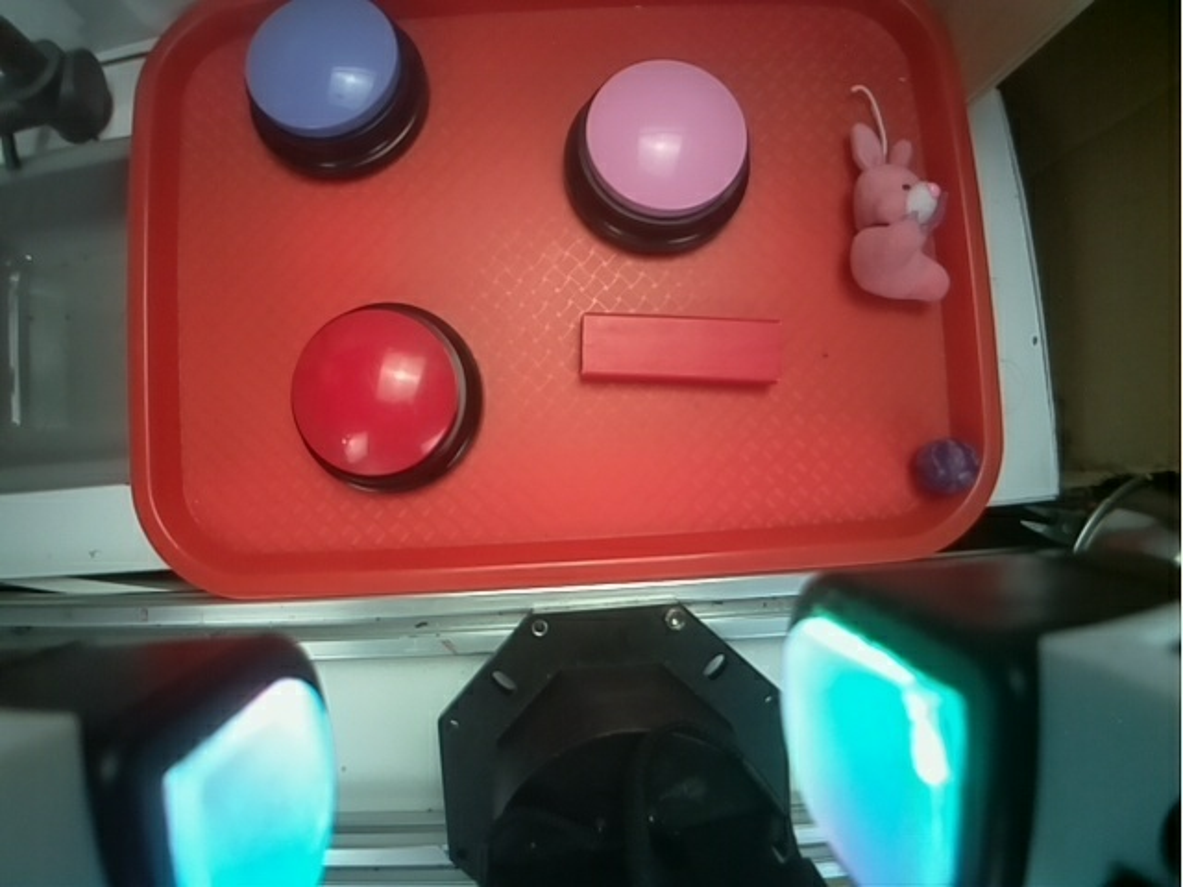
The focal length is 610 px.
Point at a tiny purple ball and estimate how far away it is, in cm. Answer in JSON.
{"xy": [943, 468], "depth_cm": 27.6}
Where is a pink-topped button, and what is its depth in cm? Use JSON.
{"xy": [664, 139], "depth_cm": 25.4}
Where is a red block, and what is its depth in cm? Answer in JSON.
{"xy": [679, 350], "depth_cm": 27.8}
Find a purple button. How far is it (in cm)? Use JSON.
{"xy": [328, 69], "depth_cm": 26.3}
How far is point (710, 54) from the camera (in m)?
0.30
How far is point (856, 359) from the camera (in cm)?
29.3
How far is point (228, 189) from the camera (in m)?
0.29
